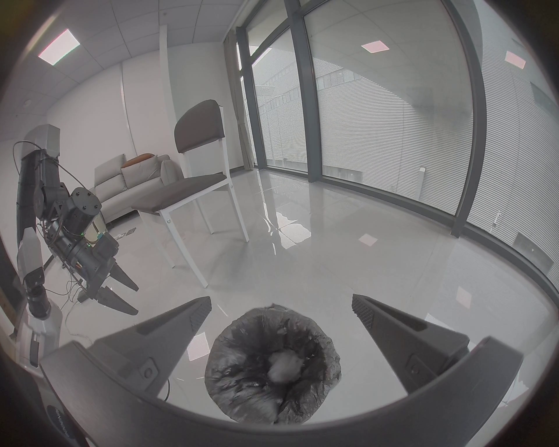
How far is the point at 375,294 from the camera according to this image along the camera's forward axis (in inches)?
19.32

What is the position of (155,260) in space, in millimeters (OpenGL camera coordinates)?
(-870, -250, -863)

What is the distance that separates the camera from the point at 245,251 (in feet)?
2.745

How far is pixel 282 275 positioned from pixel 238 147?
299.4 centimetres

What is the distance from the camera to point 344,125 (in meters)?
1.196

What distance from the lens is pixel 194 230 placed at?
1.148m

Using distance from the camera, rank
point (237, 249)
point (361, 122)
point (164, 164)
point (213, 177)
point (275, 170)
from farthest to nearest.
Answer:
point (275, 170) > point (164, 164) > point (361, 122) > point (237, 249) > point (213, 177)

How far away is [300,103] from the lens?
1.479 meters

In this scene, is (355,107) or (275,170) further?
(275,170)

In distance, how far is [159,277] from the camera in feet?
2.352

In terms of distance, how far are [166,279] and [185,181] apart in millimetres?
555

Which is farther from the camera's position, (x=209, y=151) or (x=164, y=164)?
(x=209, y=151)

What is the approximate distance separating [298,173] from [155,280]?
6.270 ft

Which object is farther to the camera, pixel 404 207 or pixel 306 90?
pixel 306 90

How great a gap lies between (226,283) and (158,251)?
28.41 inches

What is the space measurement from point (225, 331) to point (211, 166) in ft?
9.906

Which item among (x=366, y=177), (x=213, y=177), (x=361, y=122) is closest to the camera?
(x=213, y=177)

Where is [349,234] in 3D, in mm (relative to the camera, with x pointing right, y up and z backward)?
(415, -59, -824)

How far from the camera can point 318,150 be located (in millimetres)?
1571

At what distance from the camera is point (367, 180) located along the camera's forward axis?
4.084ft

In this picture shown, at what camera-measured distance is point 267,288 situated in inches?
24.04

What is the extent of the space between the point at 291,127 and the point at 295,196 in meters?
1.088

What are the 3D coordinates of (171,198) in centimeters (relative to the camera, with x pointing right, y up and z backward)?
(-37.2, 9.0, -45.4)
